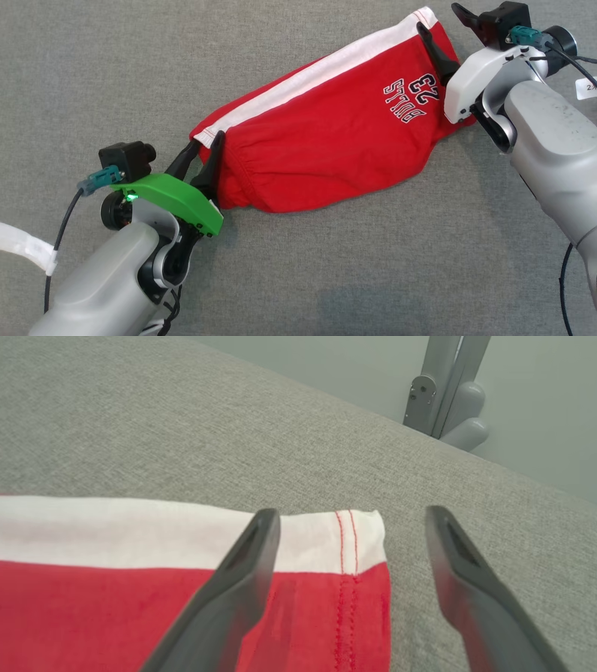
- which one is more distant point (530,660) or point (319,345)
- point (319,345)
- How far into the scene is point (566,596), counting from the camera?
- 0.17 meters
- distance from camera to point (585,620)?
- 0.16 meters
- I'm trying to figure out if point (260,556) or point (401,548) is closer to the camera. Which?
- point (260,556)
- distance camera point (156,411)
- 0.25 meters
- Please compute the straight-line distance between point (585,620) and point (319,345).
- 0.48 meters
